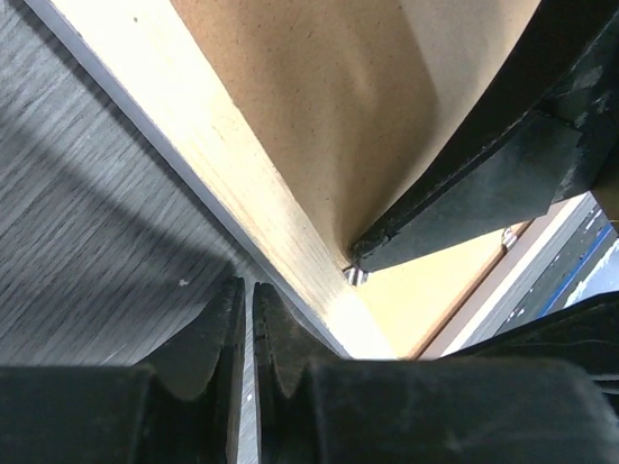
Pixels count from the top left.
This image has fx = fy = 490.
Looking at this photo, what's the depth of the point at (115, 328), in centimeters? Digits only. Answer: 12.5
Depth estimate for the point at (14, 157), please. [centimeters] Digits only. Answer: 8.8
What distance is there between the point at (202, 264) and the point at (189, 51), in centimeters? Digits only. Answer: 6.4
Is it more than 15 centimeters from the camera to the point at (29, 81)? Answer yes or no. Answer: no
